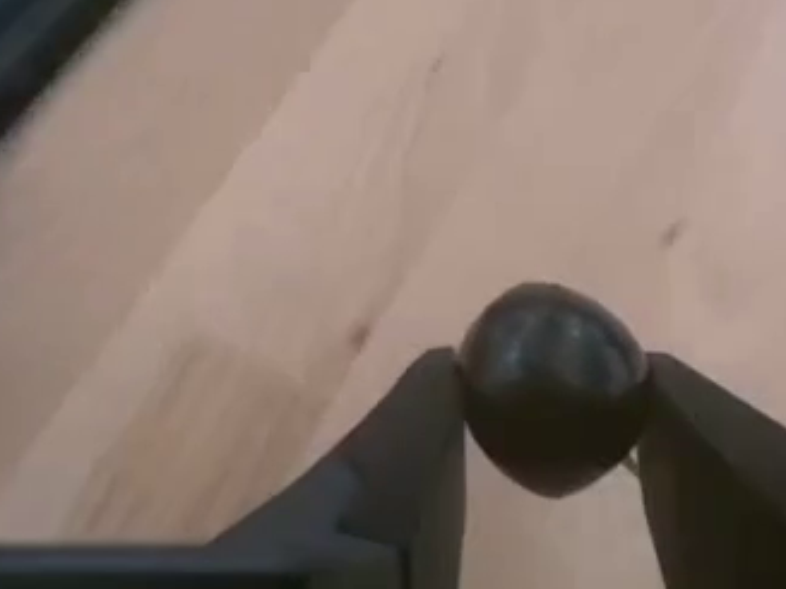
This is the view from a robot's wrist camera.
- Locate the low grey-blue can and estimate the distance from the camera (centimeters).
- This photo doesn't show any low grey-blue can.
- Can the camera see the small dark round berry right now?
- yes
